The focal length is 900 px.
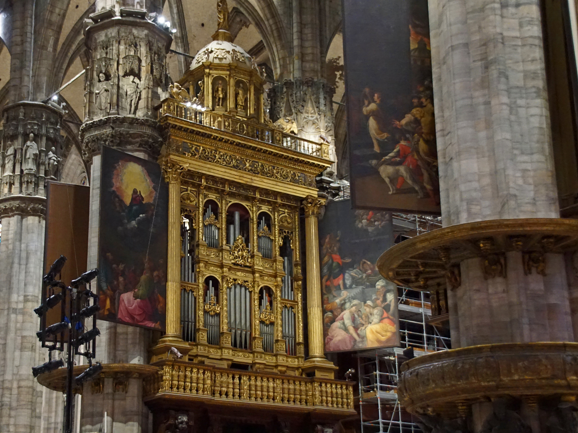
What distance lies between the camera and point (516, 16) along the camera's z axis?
1007 cm

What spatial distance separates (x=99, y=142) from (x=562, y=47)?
32.5ft

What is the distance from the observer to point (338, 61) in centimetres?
2747

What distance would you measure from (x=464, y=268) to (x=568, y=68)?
267 centimetres

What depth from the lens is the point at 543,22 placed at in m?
10.5

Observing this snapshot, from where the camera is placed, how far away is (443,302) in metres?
11.4

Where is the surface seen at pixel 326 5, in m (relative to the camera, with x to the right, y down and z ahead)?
(0.93, -5.32, 22.70)

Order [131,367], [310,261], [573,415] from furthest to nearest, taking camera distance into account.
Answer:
[310,261], [131,367], [573,415]

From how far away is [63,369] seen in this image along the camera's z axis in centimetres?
1592

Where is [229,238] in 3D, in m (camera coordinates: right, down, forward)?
(-1.22, 0.45, 18.45)

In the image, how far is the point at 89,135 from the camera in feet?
57.7

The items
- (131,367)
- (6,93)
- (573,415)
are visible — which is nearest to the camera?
(573,415)

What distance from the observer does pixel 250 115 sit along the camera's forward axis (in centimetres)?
1951

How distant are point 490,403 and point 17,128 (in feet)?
52.9

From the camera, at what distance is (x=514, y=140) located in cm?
968

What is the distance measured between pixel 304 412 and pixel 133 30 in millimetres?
8434

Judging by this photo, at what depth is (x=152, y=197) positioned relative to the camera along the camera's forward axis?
17216 millimetres

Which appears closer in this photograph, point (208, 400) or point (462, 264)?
point (462, 264)

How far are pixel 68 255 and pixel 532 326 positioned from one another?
10953 mm

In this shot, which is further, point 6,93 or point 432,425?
point 6,93

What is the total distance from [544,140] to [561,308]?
5.95ft

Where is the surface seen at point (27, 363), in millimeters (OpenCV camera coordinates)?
(-6055, 3405, 20572)

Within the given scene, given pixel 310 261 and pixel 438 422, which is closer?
pixel 438 422
